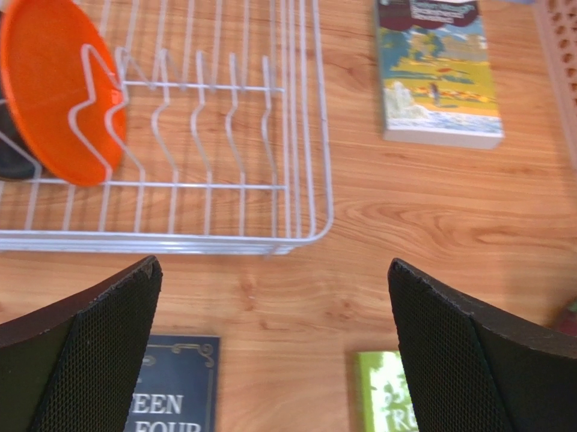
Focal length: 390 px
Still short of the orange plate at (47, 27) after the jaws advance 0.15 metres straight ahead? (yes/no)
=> yes
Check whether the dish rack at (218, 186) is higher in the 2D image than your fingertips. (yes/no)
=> yes
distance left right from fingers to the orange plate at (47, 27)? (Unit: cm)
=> left 17.1 centimetres
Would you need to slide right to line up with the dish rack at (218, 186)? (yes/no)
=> no
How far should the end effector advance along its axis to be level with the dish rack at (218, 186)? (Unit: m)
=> about 0.178 metres
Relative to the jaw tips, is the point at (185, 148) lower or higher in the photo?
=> higher
